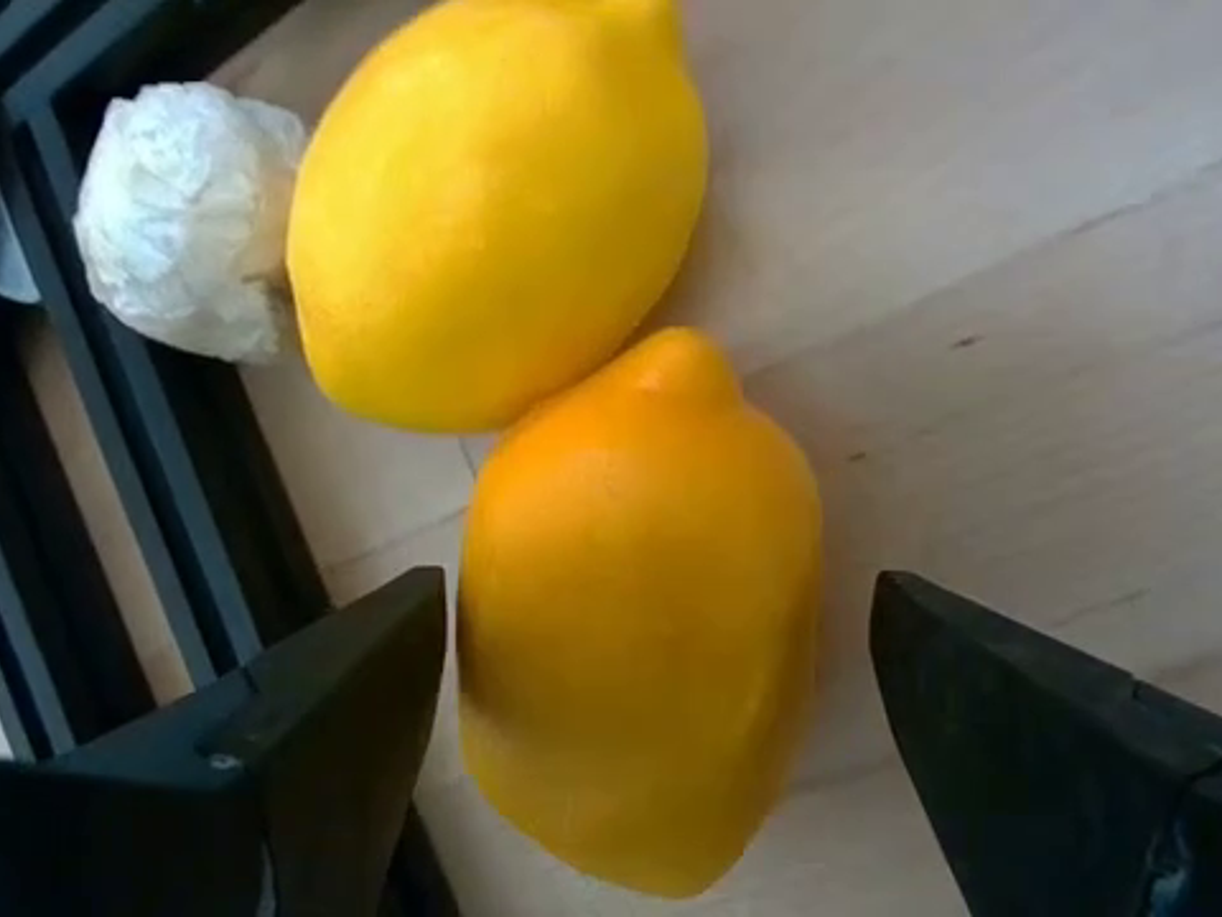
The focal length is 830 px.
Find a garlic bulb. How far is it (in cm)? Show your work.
Location: (184, 217)
Opposite edges: (177, 348), (196, 81)
Size in the image = sqrt((196 - 177)^2 + (348 - 81)^2) = 268 px
Real size: about 3.9 cm
Distance from the camera = focal length * real size / size in the image = 830 * 3.9 / 268 = 12.1 cm
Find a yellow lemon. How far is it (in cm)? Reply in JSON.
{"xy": [500, 207], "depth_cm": 9.5}
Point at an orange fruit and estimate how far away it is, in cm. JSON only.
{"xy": [640, 612], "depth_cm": 9.4}
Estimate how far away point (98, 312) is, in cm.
15.1
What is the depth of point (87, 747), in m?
0.060
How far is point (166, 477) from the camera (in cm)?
15.1
